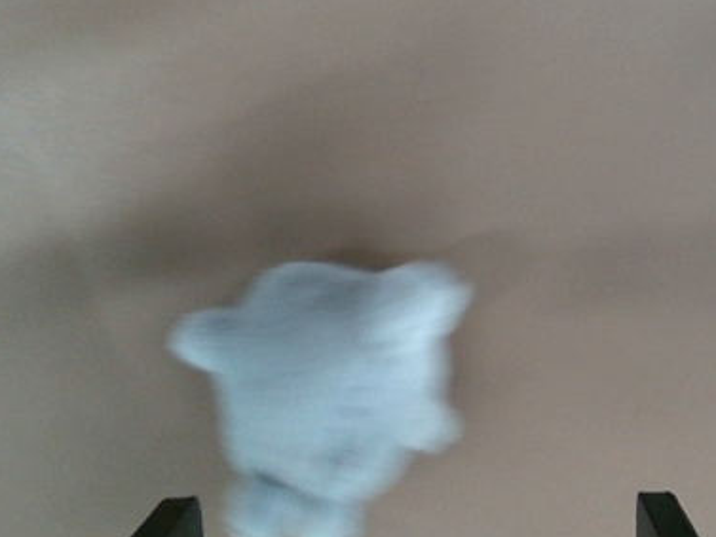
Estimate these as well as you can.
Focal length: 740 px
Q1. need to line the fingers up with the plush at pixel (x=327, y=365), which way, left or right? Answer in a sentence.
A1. Relative to my fingers, the plush at pixel (x=327, y=365) is on my left.

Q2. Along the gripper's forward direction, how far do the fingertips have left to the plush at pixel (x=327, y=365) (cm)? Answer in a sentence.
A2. The plush at pixel (x=327, y=365) lies ahead of the gripper tips, along the gripper axis, by 11.5 centimeters.

